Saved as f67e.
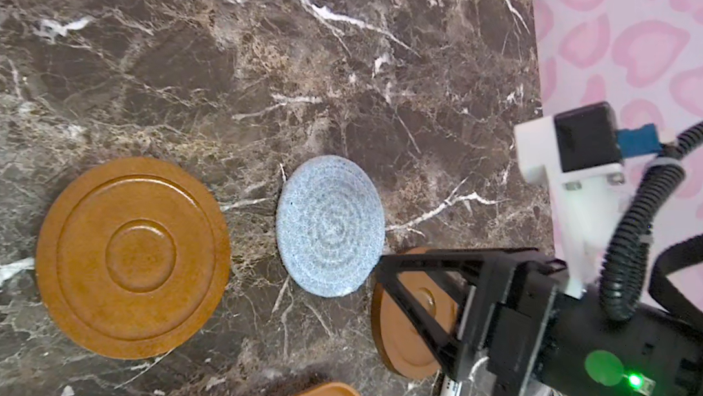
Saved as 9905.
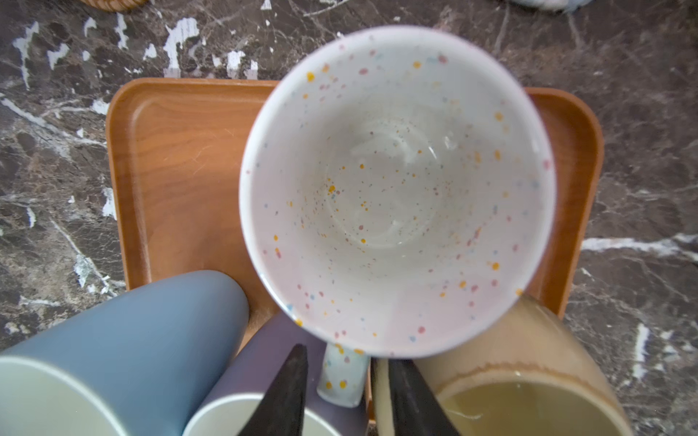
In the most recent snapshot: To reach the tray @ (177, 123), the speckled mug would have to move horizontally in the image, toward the left.
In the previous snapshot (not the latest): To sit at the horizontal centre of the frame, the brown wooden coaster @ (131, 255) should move right.
